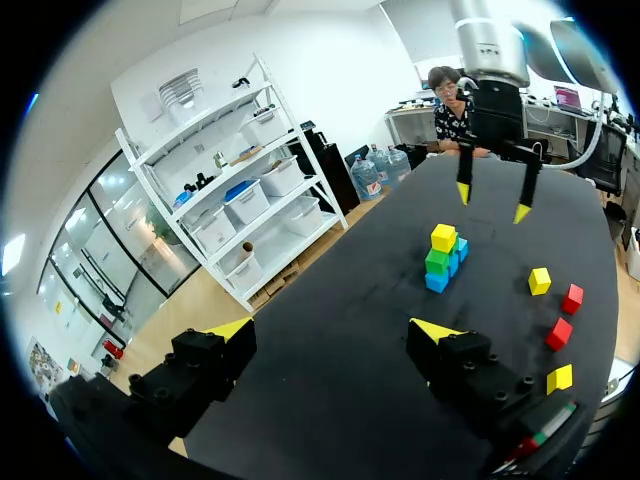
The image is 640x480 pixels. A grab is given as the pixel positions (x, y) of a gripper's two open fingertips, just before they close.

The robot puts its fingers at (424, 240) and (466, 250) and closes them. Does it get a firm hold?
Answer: Yes

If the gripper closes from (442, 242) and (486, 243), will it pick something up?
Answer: No

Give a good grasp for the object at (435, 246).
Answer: [[419, 254], [465, 234]]

